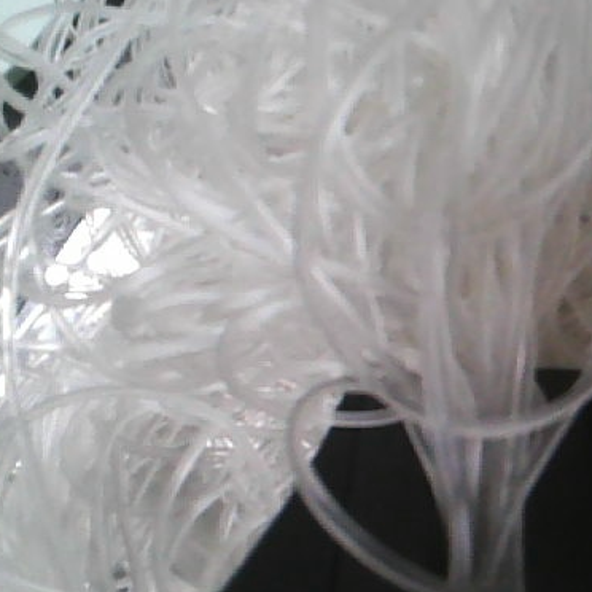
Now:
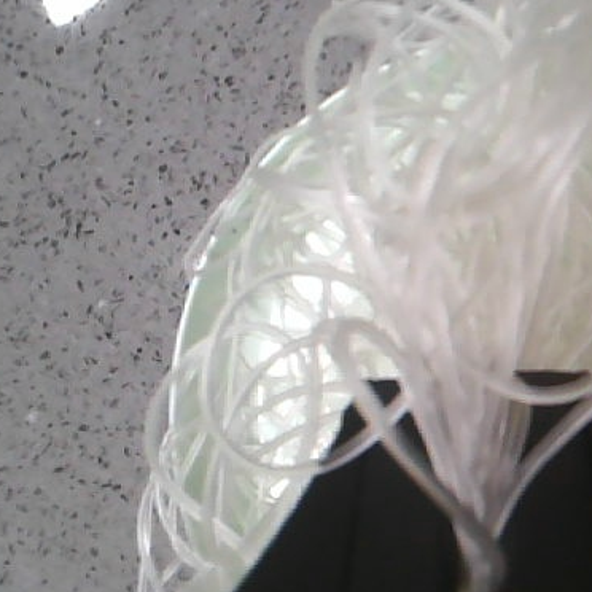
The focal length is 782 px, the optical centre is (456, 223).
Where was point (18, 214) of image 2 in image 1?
out of view
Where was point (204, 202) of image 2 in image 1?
out of view
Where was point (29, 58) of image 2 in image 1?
out of view
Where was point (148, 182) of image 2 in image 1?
out of view
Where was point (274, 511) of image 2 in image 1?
out of view
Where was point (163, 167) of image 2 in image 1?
out of view
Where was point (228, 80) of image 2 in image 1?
out of view
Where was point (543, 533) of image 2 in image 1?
on the gripper
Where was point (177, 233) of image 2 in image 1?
out of view
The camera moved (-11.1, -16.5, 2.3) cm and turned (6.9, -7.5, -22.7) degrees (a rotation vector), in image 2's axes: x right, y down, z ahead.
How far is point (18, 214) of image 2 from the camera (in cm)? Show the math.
In image 1: out of view, so can't triangulate
Estimated depth: about 23.4 cm
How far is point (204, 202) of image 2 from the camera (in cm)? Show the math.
In image 1: out of view, so can't triangulate
Estimated depth: about 22.9 cm
